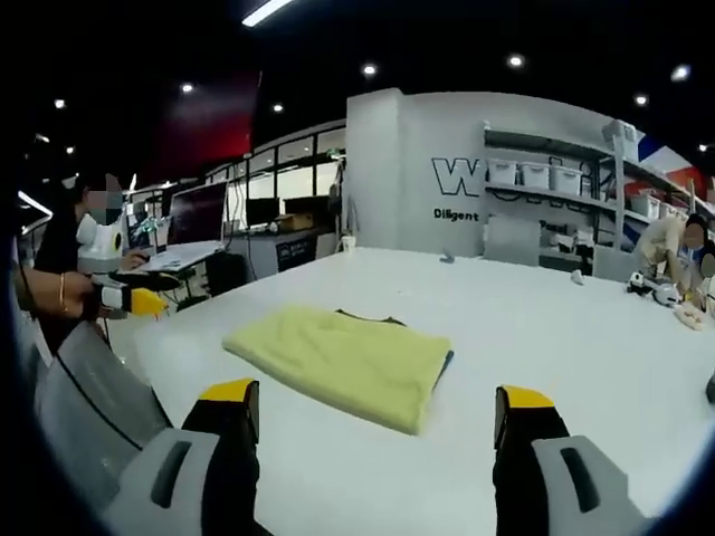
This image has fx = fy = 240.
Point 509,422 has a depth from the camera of 7 cm.
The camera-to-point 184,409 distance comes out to 19 cm.
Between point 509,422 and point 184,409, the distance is 32 cm.
